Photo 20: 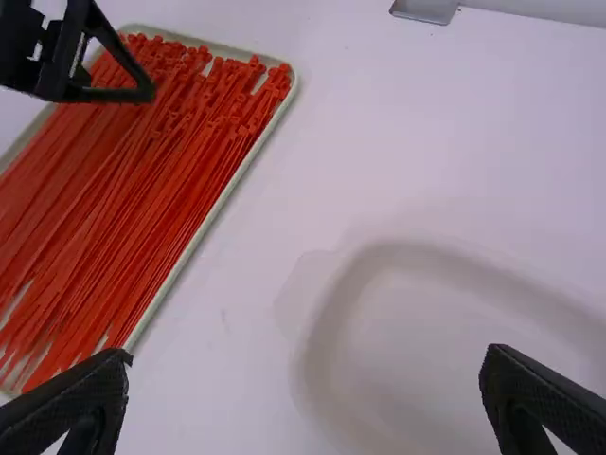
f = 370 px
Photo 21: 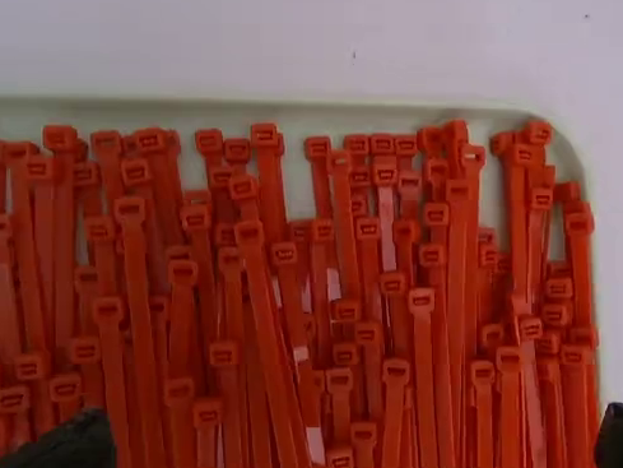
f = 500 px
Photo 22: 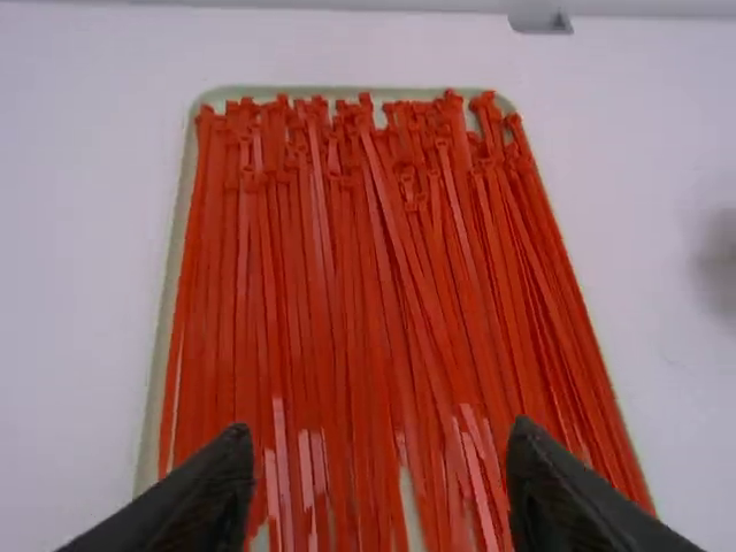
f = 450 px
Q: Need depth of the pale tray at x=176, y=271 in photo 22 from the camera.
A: About 0.278 meters from the camera.
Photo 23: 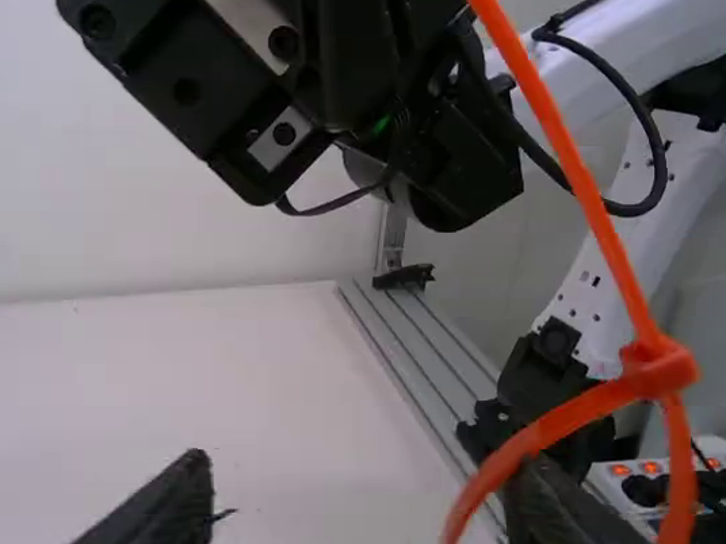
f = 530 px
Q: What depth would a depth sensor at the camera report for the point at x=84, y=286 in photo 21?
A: Looks like 0.171 meters.
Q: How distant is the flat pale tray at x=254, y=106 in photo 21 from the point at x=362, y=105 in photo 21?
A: I get 0.039 meters.
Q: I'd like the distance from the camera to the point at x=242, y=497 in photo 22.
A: The point at x=242, y=497 in photo 22 sits about 0.086 meters away.
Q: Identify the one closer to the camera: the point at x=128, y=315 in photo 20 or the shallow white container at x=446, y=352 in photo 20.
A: The shallow white container at x=446, y=352 in photo 20, it seems.
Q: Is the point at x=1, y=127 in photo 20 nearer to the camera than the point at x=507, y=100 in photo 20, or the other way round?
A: The point at x=507, y=100 in photo 20 is closest.
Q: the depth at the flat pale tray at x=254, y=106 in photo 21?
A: Looks like 0.183 meters.
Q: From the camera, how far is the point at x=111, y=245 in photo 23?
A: About 0.818 meters from the camera.
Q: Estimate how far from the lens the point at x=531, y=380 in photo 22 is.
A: 0.260 meters.
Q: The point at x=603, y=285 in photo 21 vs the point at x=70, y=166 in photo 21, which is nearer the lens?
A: I'd say the point at x=70, y=166 in photo 21.
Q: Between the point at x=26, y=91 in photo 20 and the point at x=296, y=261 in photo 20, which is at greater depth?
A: The point at x=296, y=261 in photo 20 is farther.
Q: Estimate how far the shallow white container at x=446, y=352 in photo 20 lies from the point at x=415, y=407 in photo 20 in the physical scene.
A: 0.041 meters
